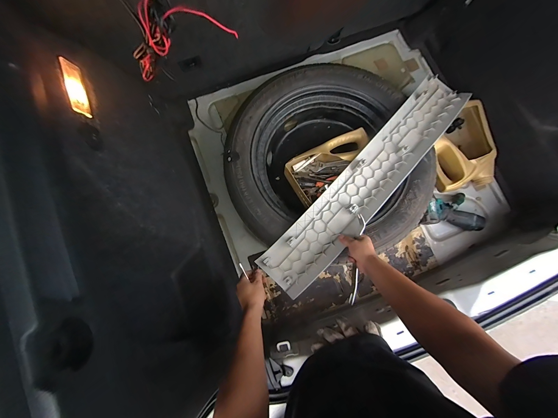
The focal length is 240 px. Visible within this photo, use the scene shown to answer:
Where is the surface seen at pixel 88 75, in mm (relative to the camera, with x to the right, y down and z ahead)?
(-314, -221, 401)

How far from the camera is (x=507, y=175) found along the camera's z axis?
802 millimetres

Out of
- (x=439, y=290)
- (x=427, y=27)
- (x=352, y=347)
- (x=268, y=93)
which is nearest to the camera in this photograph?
(x=352, y=347)

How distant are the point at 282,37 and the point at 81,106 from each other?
2.254 feet

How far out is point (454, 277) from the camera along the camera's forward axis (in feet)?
2.268

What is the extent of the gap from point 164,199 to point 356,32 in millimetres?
1020

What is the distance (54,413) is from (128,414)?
0.384 ft

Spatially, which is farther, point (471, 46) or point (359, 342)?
point (471, 46)

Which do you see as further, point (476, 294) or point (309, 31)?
point (309, 31)

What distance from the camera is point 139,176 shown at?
1.485 ft

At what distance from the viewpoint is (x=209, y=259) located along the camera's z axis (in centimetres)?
64.1

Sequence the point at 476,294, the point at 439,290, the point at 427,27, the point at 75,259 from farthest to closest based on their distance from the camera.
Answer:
the point at 427,27
the point at 439,290
the point at 476,294
the point at 75,259

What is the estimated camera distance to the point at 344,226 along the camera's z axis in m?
0.687

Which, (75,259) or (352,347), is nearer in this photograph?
(75,259)

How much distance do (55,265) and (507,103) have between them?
1.139 m

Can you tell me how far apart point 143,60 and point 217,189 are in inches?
22.14

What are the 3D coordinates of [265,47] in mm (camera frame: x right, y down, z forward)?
(-44, -550, 823)

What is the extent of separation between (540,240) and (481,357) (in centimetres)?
54.8

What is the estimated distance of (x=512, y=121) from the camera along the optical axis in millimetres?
734

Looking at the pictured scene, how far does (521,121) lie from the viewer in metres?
0.721

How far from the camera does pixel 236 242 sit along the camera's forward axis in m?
0.826

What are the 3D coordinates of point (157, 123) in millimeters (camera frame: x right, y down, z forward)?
(-324, -228, 648)

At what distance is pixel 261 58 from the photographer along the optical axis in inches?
33.64
